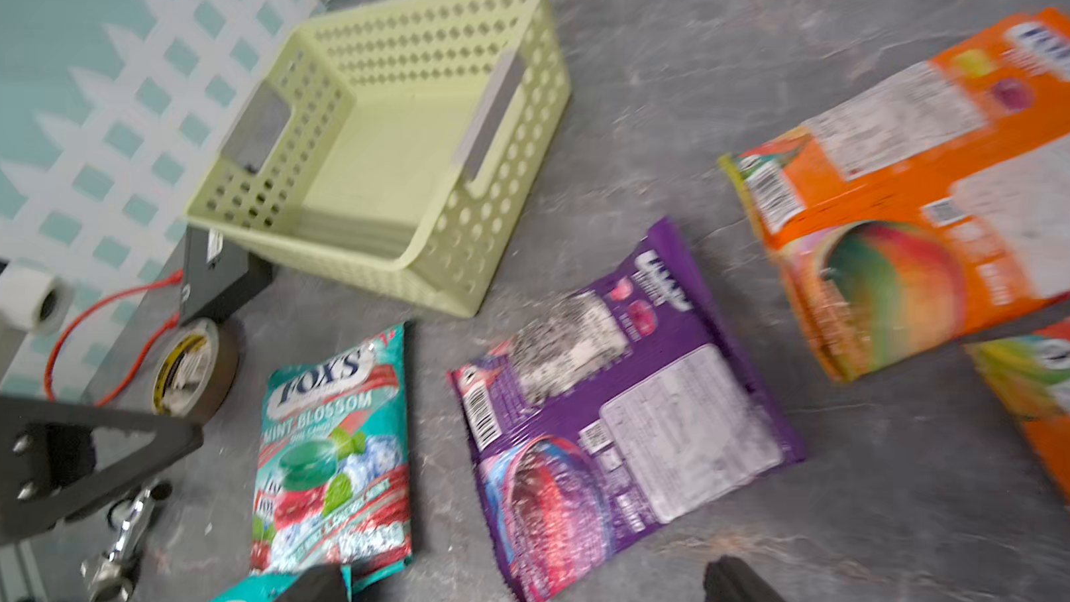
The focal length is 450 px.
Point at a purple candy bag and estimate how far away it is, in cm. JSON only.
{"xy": [623, 416], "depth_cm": 22.1}
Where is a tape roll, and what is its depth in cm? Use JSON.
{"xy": [195, 378], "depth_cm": 41.3}
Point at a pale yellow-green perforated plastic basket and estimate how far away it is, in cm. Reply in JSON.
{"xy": [384, 148], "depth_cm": 43.2}
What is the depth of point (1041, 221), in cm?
18.2
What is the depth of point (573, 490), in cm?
21.9
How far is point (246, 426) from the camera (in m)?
0.384
